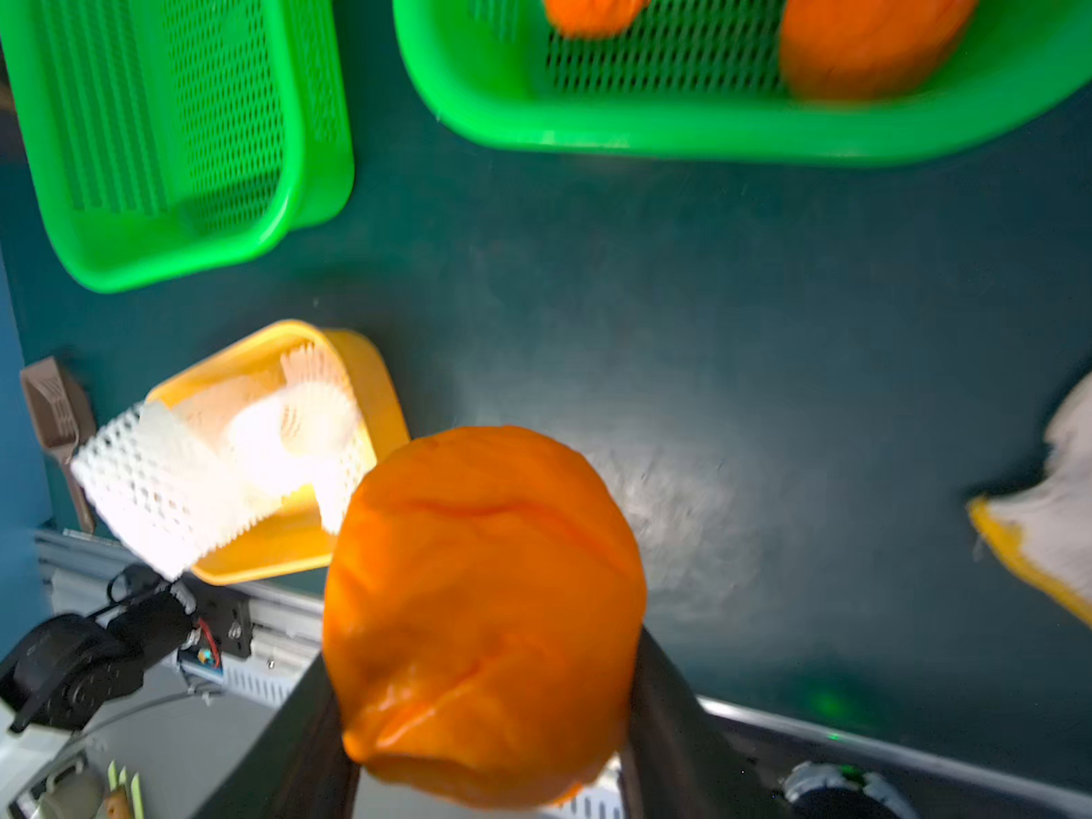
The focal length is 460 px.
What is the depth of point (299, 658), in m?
0.47
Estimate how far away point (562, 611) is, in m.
0.07
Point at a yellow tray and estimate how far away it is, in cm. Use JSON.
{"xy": [288, 544], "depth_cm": 38.5}
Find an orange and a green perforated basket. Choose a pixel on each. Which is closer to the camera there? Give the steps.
Orange: pixel (484, 615), depth ~ 7.2 cm
Green perforated basket: pixel (183, 117), depth ~ 41.3 cm
Compare the depths: 7.2 < 41.3
Closer: orange
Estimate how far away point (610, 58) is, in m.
0.27
